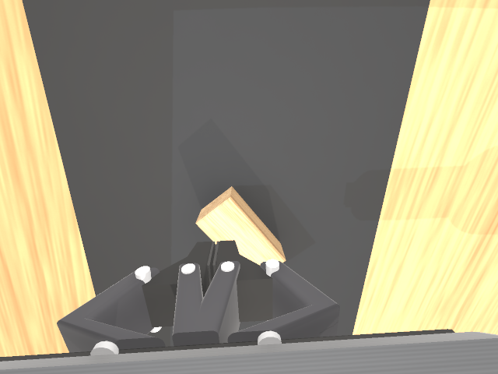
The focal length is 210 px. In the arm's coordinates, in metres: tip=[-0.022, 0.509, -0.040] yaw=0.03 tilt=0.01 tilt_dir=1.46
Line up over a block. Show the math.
Block: pixel (240, 227)
Spot straight below the gripper: (225, 209)
Error right in the image ≈ 0.010 m
Error up in the image ≈ -0.014 m
Image right, in the arm's axes = (cos(yaw), sin(yaw)) = (cos(0.03), sin(0.03)) = (1.000, 0.030)
Image up, in the arm's axes = (-sin(yaw), cos(yaw)) = (-0.030, 1.000)
Move = error right × image right + error up × image up = 0.010 × (1.000, 0.030) + (-0.014) × (-0.030, 1.000) = (0.010, -0.014) m
New position = tip + move = (-0.022, 0.509) + (0.010, -0.014) = (-0.012, 0.495) m
Distance to move = √(0.010² + (-0.014)²) = 0.017 m
Already lined up (within 0.02 m)? 0.017 < 0.02, so yes
